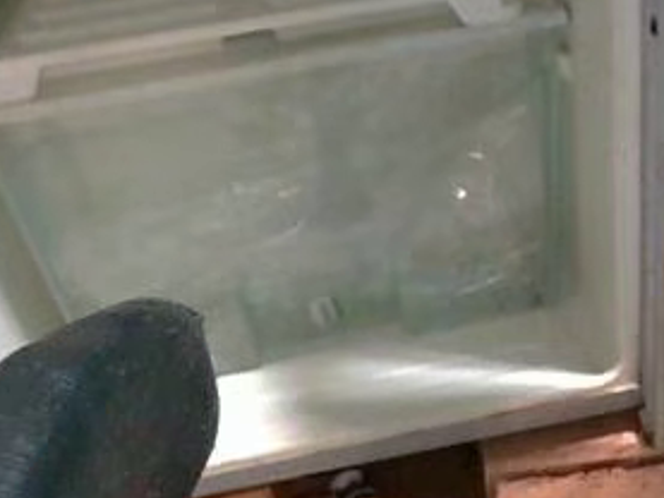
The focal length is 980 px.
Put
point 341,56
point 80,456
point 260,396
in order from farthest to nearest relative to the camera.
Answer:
point 260,396, point 341,56, point 80,456

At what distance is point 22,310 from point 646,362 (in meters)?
0.41

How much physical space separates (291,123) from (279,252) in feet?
0.33

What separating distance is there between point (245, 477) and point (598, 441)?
24.3 centimetres

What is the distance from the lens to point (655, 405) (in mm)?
591

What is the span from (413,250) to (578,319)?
0.13 m

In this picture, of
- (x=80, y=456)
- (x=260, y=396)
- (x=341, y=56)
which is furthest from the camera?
(x=260, y=396)

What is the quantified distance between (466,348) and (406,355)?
0.143 ft

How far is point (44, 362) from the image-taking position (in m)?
0.08

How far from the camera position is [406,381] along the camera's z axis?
682 millimetres

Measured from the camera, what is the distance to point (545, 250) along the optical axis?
2.262ft

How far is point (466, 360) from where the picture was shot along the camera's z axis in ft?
2.25

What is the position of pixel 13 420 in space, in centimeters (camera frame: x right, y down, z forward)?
(-2.2, 1.2, 7.2)

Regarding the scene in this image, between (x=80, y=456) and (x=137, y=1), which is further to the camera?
(x=137, y=1)

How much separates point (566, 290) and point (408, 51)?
0.732 ft

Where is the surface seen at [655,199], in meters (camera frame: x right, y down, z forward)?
(0.175, -0.026, 0.513)

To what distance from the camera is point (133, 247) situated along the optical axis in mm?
663

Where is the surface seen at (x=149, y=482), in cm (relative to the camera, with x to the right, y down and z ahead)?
(-1.6, 2.1, 8.7)

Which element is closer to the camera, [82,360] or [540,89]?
[82,360]

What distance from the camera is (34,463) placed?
0.07 meters

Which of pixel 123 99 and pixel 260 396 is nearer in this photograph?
pixel 123 99

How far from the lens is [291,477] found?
72.5 centimetres

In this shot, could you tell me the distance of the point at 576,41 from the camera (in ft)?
1.91
